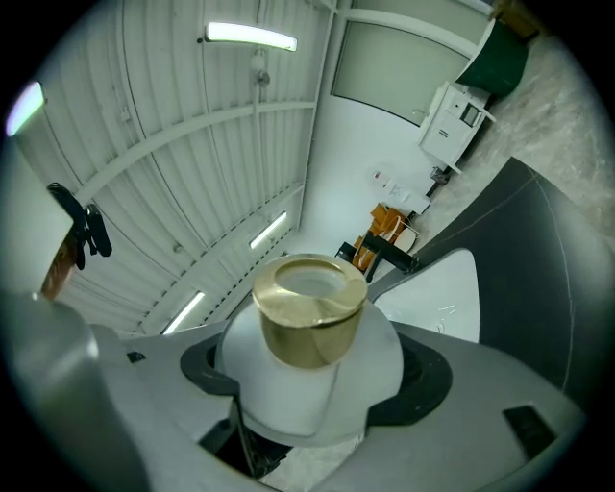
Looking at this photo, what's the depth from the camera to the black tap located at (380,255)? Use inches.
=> Maybe 16.6 in.
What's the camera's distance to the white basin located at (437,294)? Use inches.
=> Roughly 10.5 in from the viewpoint.
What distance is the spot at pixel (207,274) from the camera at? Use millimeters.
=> The depth is 2671 mm.
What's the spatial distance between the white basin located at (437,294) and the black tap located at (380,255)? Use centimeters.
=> It comes to 19.7 cm.
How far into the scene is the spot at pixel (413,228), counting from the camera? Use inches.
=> Close to 97.8 in.
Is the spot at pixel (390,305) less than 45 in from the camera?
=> Yes
